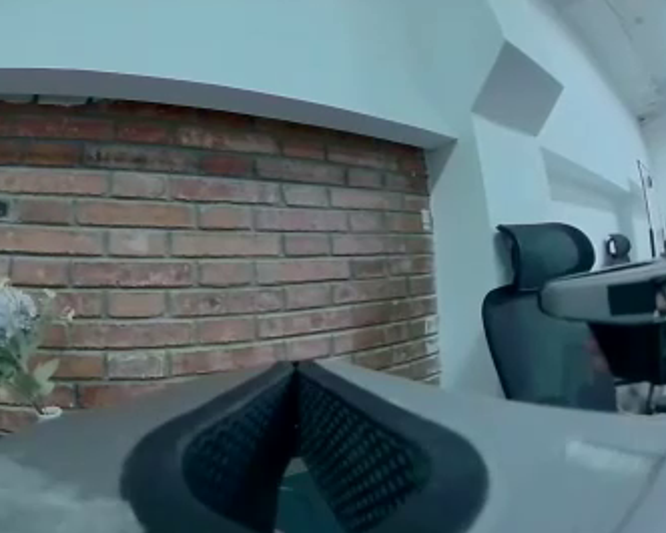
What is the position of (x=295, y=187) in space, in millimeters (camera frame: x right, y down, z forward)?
(-82, -179, 665)

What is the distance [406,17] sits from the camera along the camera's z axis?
70.2 centimetres

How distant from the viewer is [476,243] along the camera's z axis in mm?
765

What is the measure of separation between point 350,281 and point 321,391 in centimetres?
63.4

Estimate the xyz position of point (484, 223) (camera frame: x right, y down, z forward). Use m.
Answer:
(0.384, -0.098, 0.738)

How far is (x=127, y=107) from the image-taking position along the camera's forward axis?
467 mm

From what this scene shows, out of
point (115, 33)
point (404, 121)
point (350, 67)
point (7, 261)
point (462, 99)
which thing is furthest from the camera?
point (462, 99)

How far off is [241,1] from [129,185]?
45.6 cm

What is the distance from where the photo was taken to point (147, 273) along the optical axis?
0.508m

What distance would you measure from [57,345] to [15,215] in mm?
258

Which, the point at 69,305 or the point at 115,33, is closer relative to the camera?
the point at 115,33

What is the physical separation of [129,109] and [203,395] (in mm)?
638

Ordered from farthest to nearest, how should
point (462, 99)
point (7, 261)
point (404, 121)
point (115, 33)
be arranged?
point (462, 99) > point (404, 121) > point (7, 261) > point (115, 33)

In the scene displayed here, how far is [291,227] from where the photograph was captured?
2.168 feet

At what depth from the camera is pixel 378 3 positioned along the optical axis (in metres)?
0.649

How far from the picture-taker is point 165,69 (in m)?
0.392

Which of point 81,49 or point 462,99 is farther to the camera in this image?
point 462,99

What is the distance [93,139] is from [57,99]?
4.90 inches

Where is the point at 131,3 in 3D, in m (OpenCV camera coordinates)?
(-0.361, -0.477, 0.344)

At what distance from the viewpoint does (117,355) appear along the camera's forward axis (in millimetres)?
480

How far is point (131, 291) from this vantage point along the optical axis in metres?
0.493

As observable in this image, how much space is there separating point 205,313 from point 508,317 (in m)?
0.612

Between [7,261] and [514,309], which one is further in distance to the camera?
[514,309]
